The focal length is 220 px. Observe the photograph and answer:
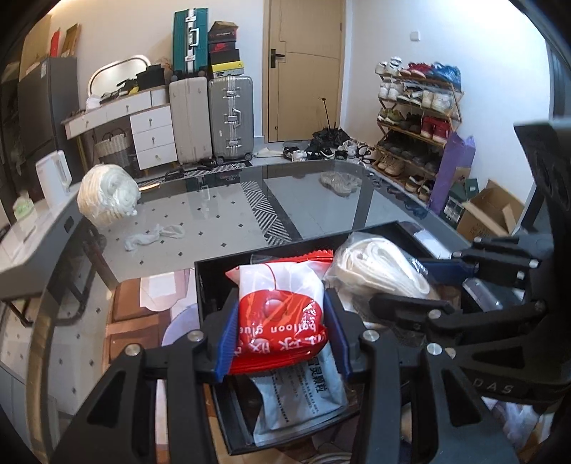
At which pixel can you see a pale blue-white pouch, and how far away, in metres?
(300, 400), 0.112 metres

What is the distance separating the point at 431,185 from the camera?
127.5cm

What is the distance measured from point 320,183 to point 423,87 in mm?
1457

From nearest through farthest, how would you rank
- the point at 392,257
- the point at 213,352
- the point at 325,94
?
1. the point at 213,352
2. the point at 392,257
3. the point at 325,94

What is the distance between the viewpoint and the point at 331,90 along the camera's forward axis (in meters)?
2.046

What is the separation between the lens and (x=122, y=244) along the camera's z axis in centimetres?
26.2

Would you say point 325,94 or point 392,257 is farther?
point 325,94

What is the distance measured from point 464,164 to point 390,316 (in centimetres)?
147.8

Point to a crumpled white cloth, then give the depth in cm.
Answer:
(153,236), 27.9 cm

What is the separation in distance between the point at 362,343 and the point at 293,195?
0.333 m

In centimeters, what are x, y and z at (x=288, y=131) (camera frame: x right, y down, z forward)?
(5.0, -117.5, 223.1)

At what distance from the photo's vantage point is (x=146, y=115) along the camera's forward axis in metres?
1.245

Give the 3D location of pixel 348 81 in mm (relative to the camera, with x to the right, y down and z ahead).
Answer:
(736, -1792, 1973)

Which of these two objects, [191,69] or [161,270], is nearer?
[161,270]

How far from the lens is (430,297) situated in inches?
4.91

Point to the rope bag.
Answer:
[378,271]

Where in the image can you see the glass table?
(286, 200)

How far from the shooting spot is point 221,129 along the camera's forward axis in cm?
153.5

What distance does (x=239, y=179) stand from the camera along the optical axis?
1.427 ft

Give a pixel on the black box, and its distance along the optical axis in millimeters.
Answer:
(214, 271), 141 millimeters

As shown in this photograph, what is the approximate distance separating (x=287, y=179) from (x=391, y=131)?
65.08 inches

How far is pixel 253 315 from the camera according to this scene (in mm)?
100
